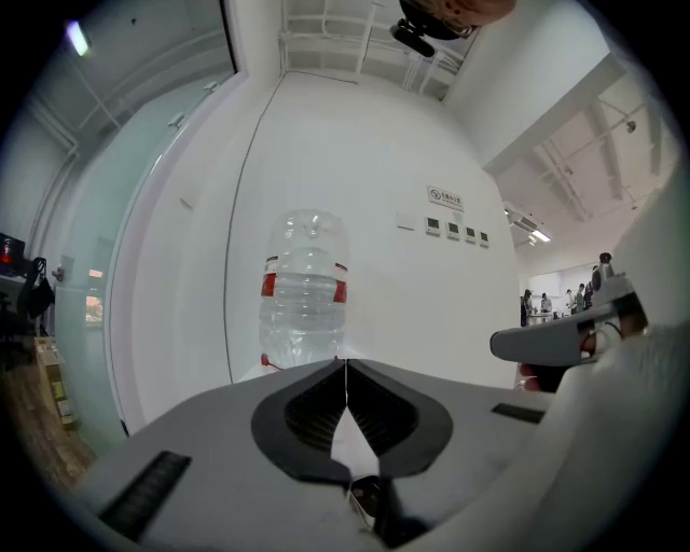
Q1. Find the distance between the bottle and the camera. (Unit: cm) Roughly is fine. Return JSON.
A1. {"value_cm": 38}

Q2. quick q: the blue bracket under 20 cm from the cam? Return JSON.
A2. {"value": null}

